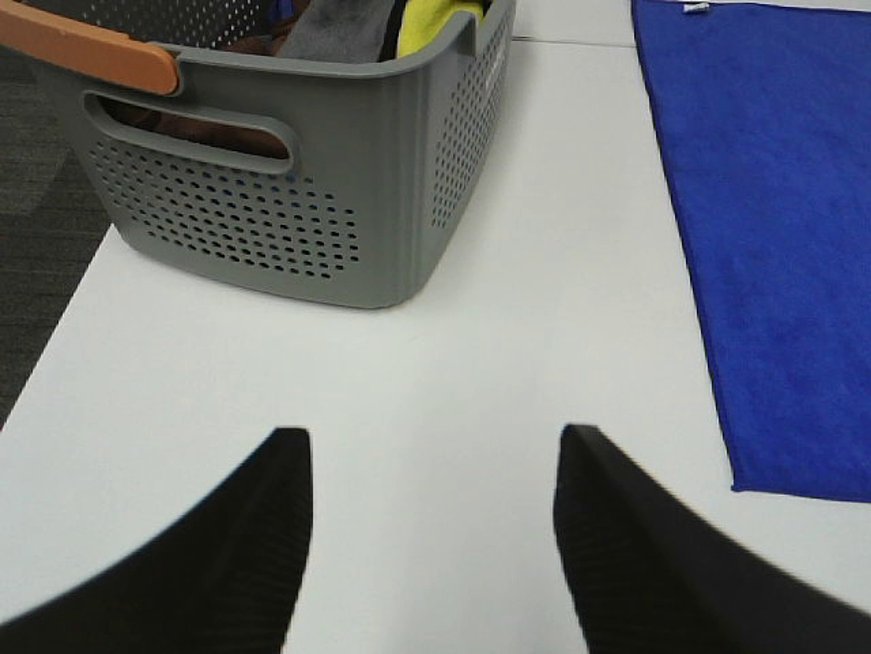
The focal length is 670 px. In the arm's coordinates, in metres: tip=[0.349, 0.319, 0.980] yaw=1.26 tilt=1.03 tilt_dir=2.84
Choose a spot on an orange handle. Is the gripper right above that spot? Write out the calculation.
Orange handle: at (90, 52)
Where the gripper would land: below the image
Offset right in the image ≈ -0.166 m
Offset up in the image ≈ 0.247 m
Image right, in the arm's axes = (cos(yaw), sin(yaw)) = (cos(1.26), sin(1.26)) = (0.306, 0.952)
Image up, in the arm's axes = (-sin(yaw), cos(yaw)) = (-0.952, 0.306)
Move = offset right · image right + offset up · image up = -0.166 · (0.306, 0.952) + 0.247 · (-0.952, 0.306) = (-0.286, -0.082) m
Target = tip + move = (0.349, 0.319) + (-0.286, -0.082) = (0.063, 0.237) m
Distance to move = √((-0.286)² + (-0.082)²) = 0.298 m
Lined up (within 0.02 m)? 0.298 ≥ 0.02, so no
